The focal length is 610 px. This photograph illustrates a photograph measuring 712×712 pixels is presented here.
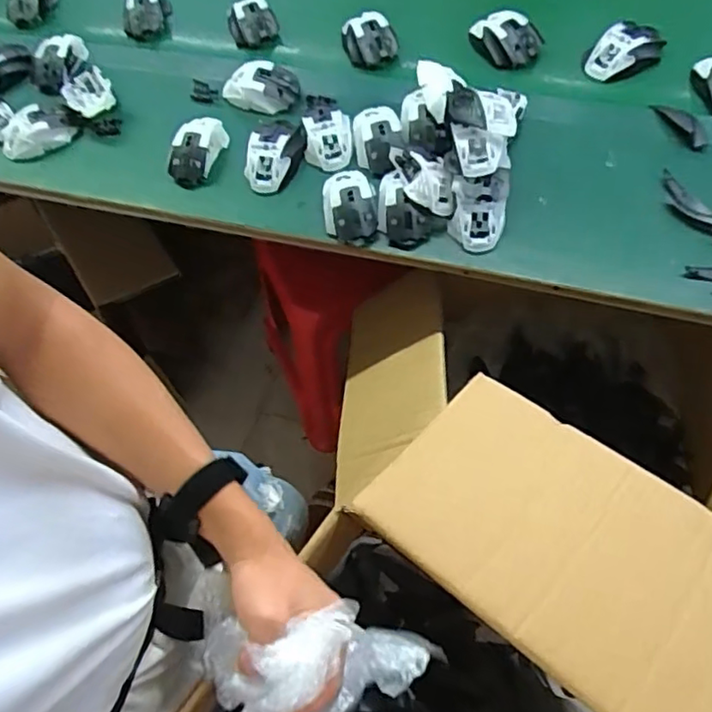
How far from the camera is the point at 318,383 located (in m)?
1.233

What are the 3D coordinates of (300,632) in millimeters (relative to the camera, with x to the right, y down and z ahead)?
(-35, 173, 376)

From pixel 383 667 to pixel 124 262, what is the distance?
1016mm

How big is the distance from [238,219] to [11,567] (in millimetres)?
583

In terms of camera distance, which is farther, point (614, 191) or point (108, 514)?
point (614, 191)

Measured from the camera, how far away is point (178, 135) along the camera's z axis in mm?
858

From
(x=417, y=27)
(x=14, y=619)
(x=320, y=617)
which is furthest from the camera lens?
(x=417, y=27)

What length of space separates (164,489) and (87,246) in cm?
89.8

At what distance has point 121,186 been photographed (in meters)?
0.870

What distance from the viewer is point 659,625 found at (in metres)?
0.419

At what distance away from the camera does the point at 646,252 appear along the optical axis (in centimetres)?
73.6

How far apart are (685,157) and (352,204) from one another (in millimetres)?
430

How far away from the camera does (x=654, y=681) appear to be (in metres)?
0.397

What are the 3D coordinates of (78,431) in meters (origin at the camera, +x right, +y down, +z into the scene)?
(-0.189, 0.051, 0.413)

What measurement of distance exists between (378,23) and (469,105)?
280 millimetres

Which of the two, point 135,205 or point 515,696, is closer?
point 515,696

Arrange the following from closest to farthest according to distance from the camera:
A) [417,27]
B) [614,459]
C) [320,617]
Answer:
[320,617], [614,459], [417,27]

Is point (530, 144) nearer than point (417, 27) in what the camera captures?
Yes

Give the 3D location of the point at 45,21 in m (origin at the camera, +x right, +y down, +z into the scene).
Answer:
(-0.526, -0.565, 1.045)

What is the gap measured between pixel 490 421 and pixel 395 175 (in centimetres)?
39.8

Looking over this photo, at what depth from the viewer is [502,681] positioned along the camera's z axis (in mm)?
527

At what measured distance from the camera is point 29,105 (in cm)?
92.4

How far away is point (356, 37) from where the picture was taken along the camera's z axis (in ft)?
3.061
